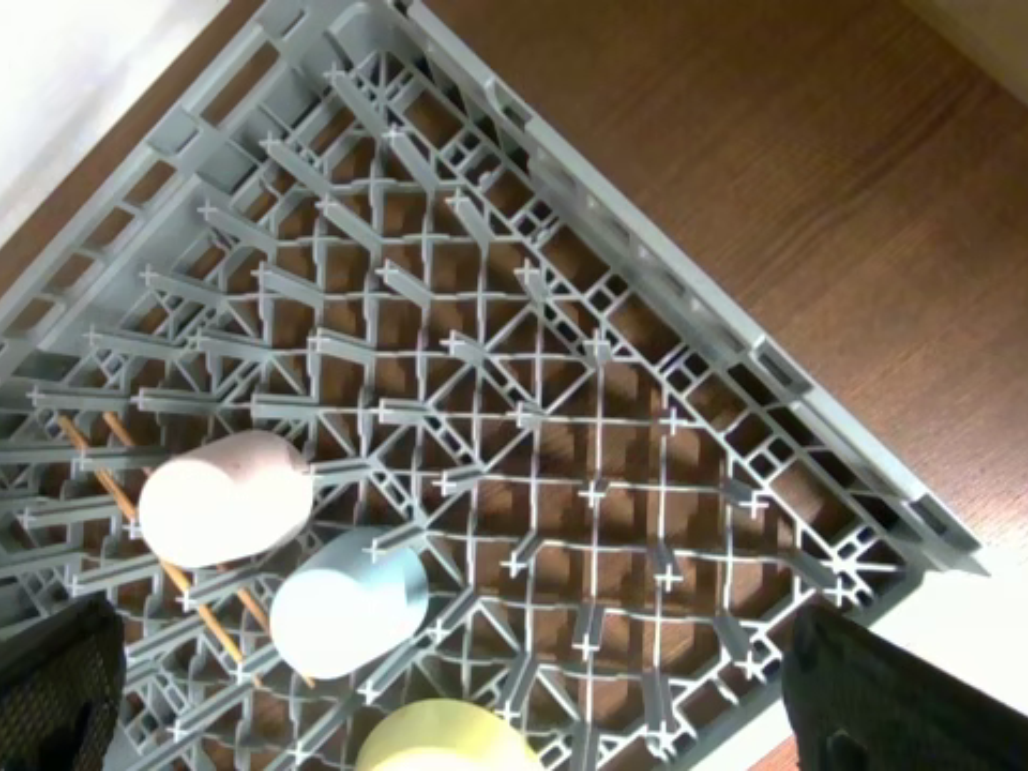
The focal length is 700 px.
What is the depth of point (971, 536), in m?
0.316
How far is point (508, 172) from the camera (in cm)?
45.1
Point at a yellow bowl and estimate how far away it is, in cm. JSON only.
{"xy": [440, 737], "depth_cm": 36.5}
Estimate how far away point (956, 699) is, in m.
0.067
